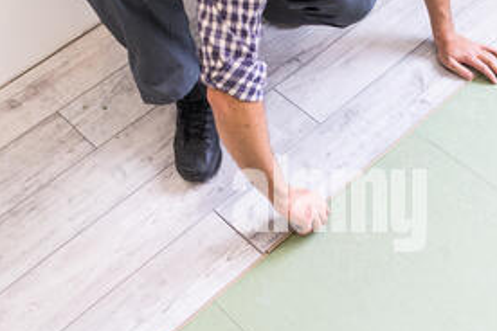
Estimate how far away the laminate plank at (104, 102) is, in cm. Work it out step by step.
Edges: (61, 116), (128, 70)
True span ≈ 18.4 cm
Span in the image = √((128 - 61)² + (116 - 70)²) = 81 px
Focal length ≈ 620 px
Depth = focal length · true span / span in the image = 620 · 18.4 / 81 = 140.8 cm
